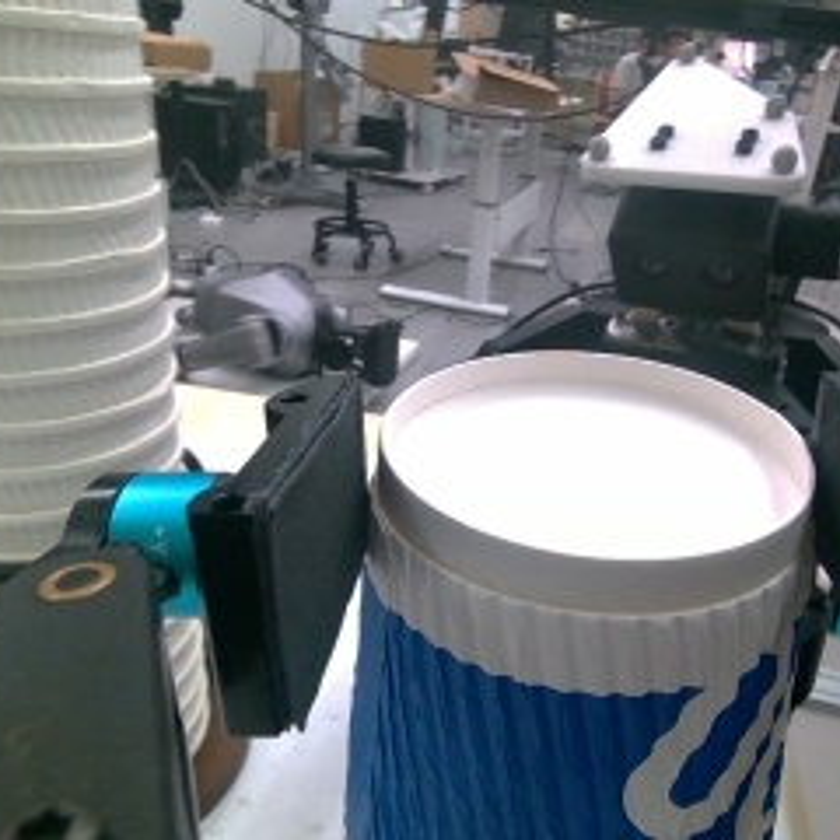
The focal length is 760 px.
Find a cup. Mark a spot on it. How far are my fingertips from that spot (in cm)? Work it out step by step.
Where the fingertips would meet: at (586, 469), depth ~ 11.4 cm
Cup: at (586, 579), depth ~ 8.0 cm
Forward = object depth - fingertip depth = 8.0 - 11.4 = -3.4 cm
Right of the fingertips ~ -0.3 cm
Down from the fingertips ~ 0.9 cm
Total distance = sqrt(forward**2 + right**2 + down**2) = sqrt((-3.4)**2 + (-0.3)**2 + 0.9**2) = 3.5 cm
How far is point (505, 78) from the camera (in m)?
2.35
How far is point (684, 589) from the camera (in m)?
0.08
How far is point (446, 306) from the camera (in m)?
2.84
